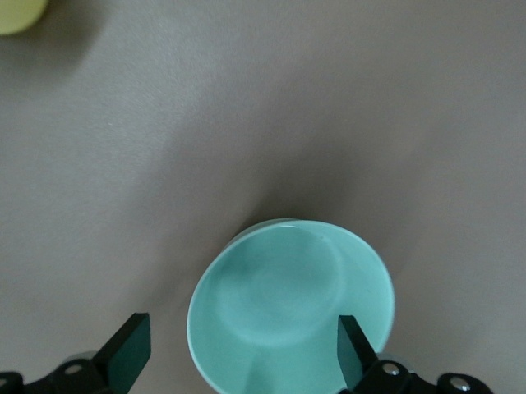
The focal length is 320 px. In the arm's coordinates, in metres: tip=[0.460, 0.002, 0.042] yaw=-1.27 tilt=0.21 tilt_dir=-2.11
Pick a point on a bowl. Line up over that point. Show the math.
Bowl: at (288, 296)
Going straight down, the gripper lands at: (239, 278)
Error right in the picture: about 0.033 m
Error up in the picture: about -0.018 m
Picture right, in the arm's axes = (cos(yaw), sin(yaw)) = (cos(-1.27), sin(-1.27)) = (0.296, -0.955)
Picture up, in the arm's axes = (-sin(yaw), cos(yaw)) = (0.955, 0.296)
Move = error right * picture right + error up * picture up = 0.033 * (0.296, -0.955) + (-0.018) * (0.955, 0.296) = (-0.007, -0.037) m
New position = tip + move = (0.460, 0.002) + (-0.007, -0.037) = (0.453, -0.035) m
Distance to move = sqrt((-0.007)^2 + (-0.037)^2) = 0.038 m
Lined up already (within 0.02 m)? 0.038 >= 0.02, so no
